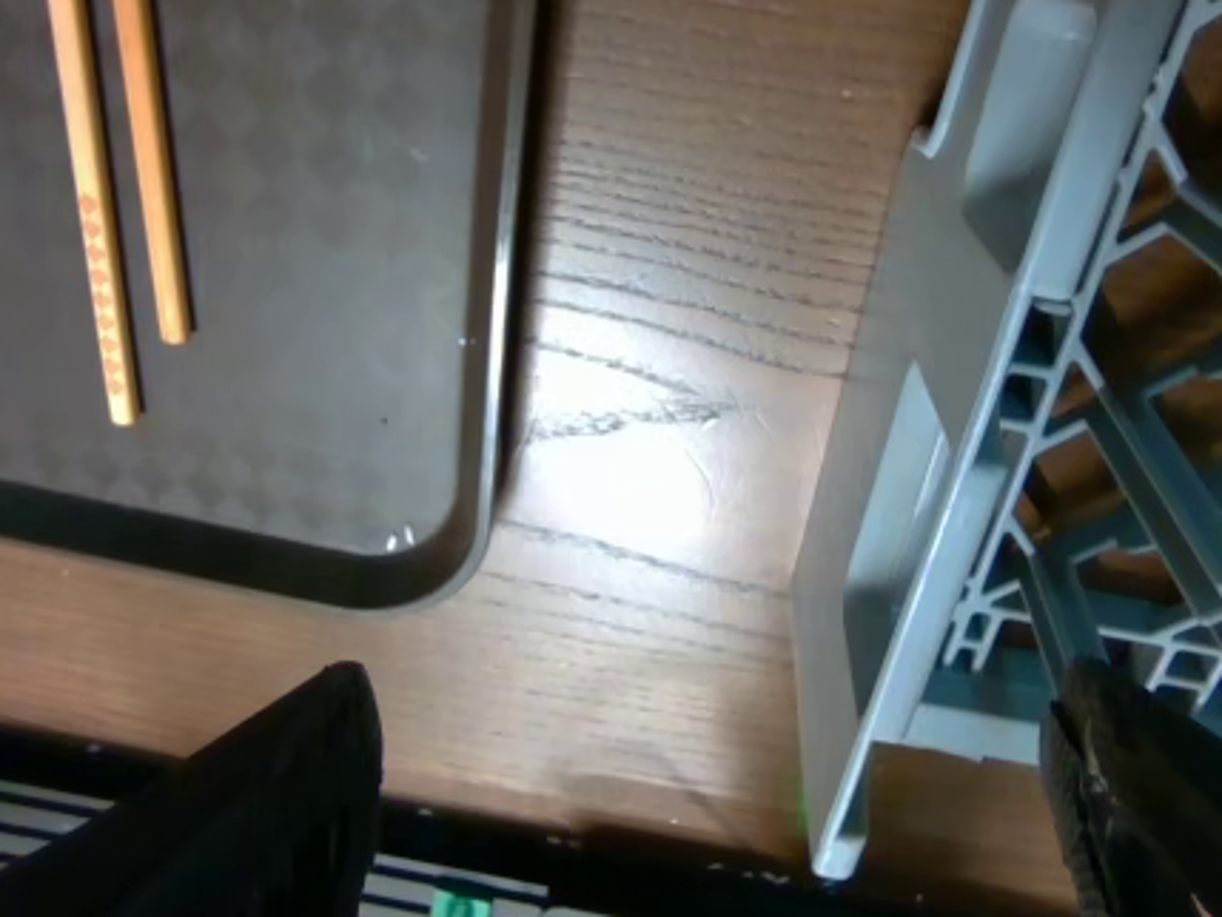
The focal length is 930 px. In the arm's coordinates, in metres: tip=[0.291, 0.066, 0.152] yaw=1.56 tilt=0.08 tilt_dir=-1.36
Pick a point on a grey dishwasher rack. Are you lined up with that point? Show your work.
Grey dishwasher rack: pixel (1220, 323)
Where the gripper would land: (751, 265)
Offset right in the picture ≈ 0.118 m
Offset up in the picture ≈ -0.009 m
Picture right, in the arm's axes = (cos(yaw), sin(yaw)) = (cos(1.56), sin(1.56)) = (0.011, 1.000)
Picture up, in the arm's axes = (-sin(yaw), cos(yaw)) = (-1.000, 0.011)
Move = offset right × picture right + offset up × picture up = 0.118 × (0.011, 1.000) + (-0.009) × (-1.000, 0.011) = (0.010, 0.118) m
Target = tip + move = (0.291, 0.066) + (0.010, 0.118) = (0.301, 0.184) m
Length of the move = √(0.010² + 0.118²) = 0.118 m
Lined up (within 0.02 m)? 0.118 ≥ 0.02, so no
